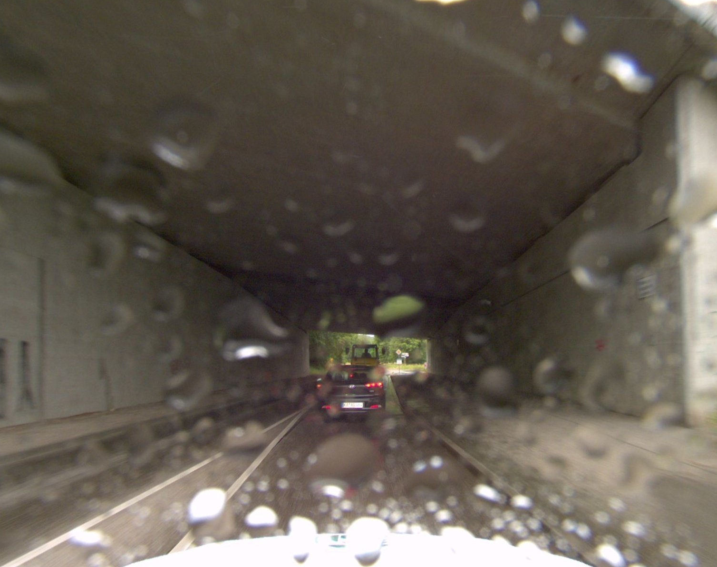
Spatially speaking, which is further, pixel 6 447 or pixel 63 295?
pixel 63 295

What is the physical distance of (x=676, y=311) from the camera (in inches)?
355

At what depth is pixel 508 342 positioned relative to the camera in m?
20.7

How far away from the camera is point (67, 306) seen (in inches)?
478

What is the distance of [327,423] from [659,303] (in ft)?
24.7

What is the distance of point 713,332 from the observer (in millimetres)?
8882

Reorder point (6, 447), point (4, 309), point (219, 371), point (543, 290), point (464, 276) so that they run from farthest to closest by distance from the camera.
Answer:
point (464, 276) > point (219, 371) > point (543, 290) > point (4, 309) > point (6, 447)

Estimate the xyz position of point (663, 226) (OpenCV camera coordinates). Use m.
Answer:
(6.02, -1.04, 9.67)

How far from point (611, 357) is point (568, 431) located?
3952 mm

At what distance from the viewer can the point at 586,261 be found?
13036 millimetres

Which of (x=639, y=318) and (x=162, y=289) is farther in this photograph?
(x=162, y=289)

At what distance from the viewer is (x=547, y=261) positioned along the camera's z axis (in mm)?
16191

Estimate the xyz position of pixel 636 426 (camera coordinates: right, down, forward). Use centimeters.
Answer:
(528, 269, 863)

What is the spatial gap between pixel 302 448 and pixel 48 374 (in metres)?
7.58

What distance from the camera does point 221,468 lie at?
6319mm

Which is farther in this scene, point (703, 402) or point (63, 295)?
point (63, 295)

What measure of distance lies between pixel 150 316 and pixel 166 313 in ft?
4.13

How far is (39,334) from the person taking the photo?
11025mm

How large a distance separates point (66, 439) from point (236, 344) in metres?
18.0

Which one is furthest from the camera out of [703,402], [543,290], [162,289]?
[162,289]

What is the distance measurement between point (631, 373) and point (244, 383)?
21.3 meters

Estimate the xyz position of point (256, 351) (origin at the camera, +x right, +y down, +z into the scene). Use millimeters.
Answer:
(-6822, 4451, 30040)

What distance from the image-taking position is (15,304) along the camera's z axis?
10484 millimetres
